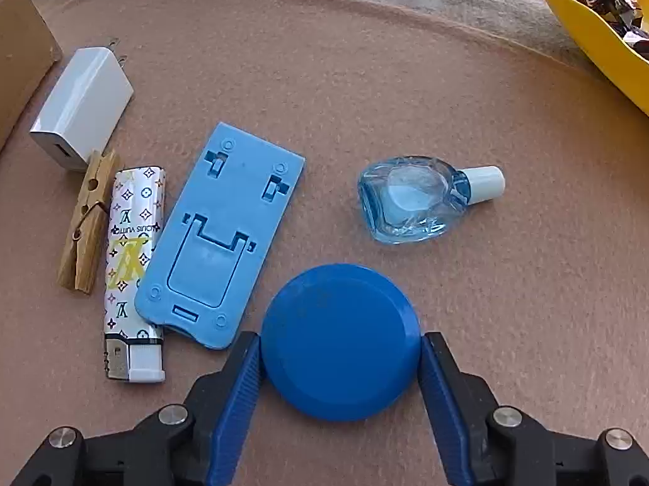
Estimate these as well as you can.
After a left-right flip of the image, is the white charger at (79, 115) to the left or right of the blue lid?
right
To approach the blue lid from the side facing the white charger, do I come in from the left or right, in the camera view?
left
